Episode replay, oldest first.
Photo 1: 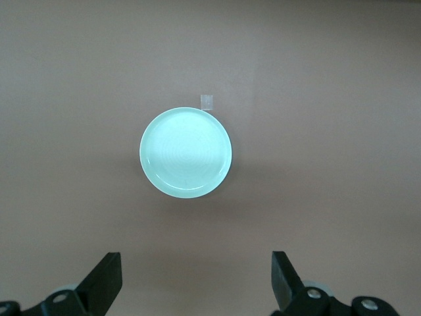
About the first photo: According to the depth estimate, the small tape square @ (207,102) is 51.5 centimetres from the camera.
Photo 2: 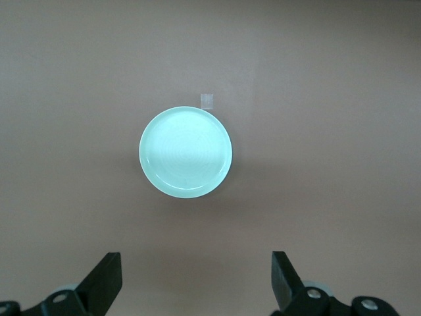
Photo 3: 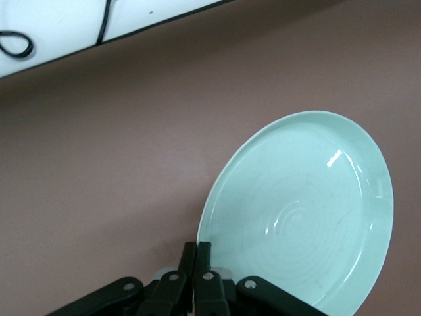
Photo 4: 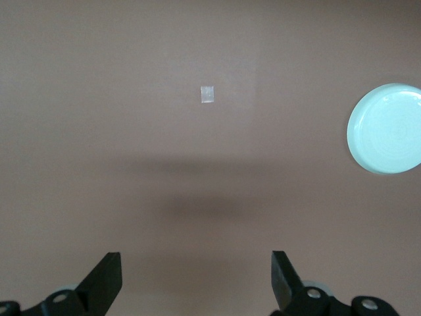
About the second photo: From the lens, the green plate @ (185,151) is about 52.4 centimetres away.
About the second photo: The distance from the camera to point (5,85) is 49.9 centimetres.
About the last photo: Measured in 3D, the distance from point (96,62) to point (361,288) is 72.6 centimetres.
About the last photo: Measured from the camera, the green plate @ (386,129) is 48.5 centimetres away.
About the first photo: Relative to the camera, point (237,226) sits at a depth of 55.6 centimetres.
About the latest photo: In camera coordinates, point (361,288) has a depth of 55.9 centimetres.
